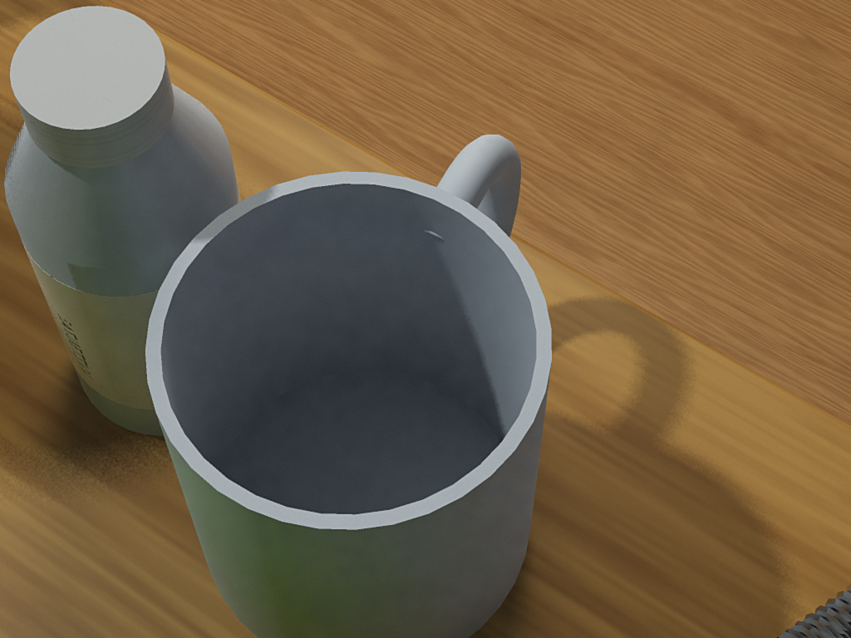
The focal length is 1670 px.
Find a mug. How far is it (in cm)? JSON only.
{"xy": [359, 399], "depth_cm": 41.5}
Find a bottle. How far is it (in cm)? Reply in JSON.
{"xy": [110, 190], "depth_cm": 33.3}
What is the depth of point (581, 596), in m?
0.394
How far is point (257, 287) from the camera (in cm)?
36.8
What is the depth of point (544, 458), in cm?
41.1
